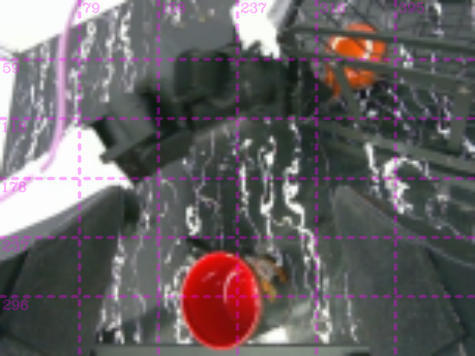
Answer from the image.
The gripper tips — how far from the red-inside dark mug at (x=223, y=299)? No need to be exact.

37 centimeters

